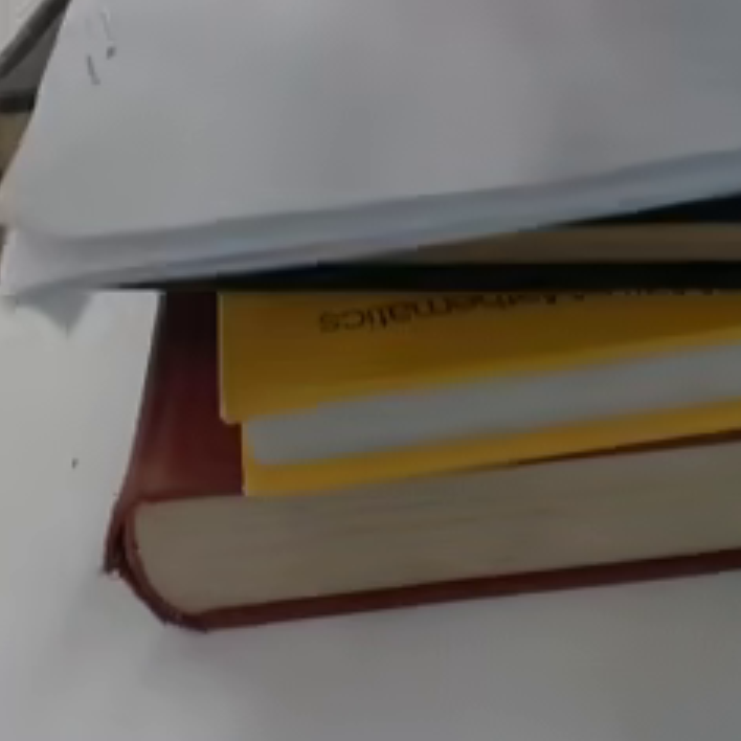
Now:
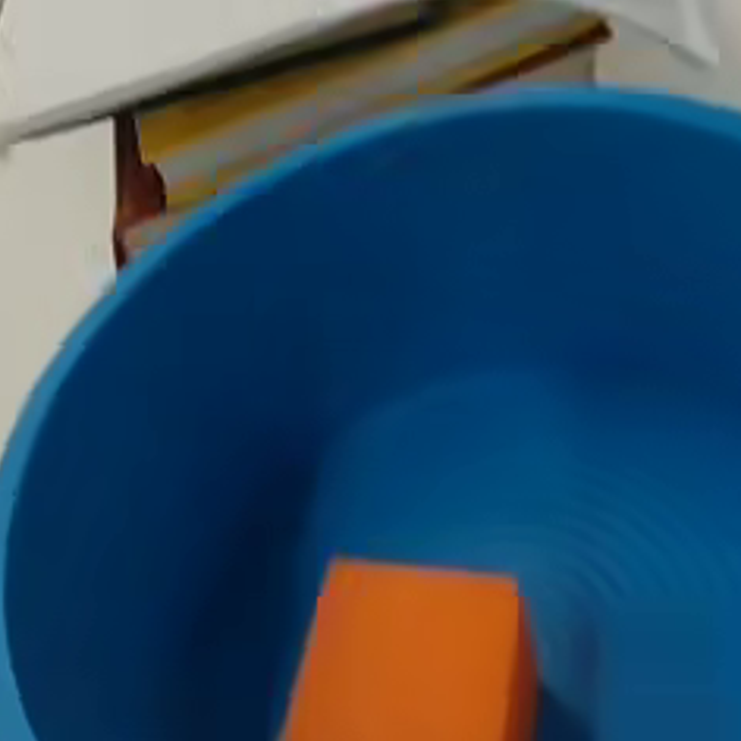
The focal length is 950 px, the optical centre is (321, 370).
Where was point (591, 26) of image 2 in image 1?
out of view
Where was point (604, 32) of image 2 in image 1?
out of view
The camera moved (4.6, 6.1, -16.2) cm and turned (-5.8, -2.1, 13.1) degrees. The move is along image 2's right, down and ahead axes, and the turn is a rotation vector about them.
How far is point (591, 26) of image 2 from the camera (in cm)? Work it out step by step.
Match in image 1: out of view, so can't triangulate
Depth by eye ~ 31.3 cm
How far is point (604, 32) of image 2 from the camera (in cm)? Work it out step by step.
Match in image 1: out of view, so can't triangulate
Depth by eye ~ 31.6 cm
